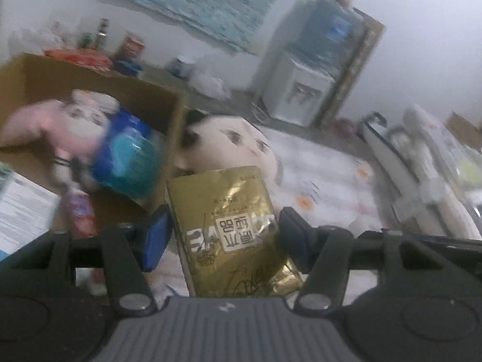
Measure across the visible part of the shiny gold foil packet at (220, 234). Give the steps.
Physical size ≈ 4.5 cm
Edges: (181, 244), (276, 222)
Size in the image = √((276 - 181)² + (244 - 222)²) = 98 px
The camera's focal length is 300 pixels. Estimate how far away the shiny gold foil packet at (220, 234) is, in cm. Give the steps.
Depth = focal length × physical size / size in the image = 300 × 4.5 / 98 = 13.8 cm
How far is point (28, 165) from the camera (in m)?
0.35
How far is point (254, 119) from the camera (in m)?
1.60
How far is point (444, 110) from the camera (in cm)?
187.2
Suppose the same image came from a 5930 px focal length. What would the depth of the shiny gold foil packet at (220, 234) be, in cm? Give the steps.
Depth = focal length × physical size / size in the image = 5930 × 4.5 / 98 = 272.3 cm
